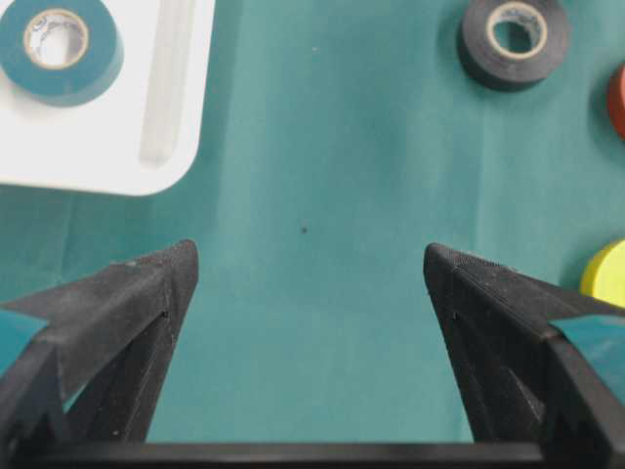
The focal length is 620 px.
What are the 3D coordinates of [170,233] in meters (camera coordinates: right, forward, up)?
(-0.079, 0.371, -0.002)

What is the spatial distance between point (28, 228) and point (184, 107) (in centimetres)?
12.1

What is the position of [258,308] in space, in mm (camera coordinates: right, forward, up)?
(-26, 367, -46)

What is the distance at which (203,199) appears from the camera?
0.38m

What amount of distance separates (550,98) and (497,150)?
5.0 centimetres

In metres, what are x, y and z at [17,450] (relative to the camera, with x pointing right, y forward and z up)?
(-0.039, 0.085, -0.030)

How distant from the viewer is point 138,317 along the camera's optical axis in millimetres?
124

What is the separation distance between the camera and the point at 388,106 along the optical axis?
0.39 meters

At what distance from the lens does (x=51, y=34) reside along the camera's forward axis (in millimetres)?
380

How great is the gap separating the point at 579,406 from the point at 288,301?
0.29m

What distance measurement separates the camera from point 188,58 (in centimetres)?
34.9

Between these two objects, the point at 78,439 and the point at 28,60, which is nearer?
the point at 78,439

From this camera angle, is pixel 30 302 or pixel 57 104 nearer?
pixel 30 302

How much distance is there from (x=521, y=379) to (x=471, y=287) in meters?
0.03

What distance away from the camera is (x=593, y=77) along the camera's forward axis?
395 mm

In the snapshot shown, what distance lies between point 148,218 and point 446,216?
7.09 inches

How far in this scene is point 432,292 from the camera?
159 millimetres

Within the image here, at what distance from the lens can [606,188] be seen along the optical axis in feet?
1.26

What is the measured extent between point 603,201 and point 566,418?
13.06 inches

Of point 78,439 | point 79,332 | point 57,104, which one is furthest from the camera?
point 57,104

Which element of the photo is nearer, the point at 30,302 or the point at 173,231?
the point at 30,302

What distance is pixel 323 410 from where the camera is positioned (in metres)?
0.36

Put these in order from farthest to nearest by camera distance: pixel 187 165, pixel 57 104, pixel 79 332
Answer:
1. pixel 57 104
2. pixel 187 165
3. pixel 79 332
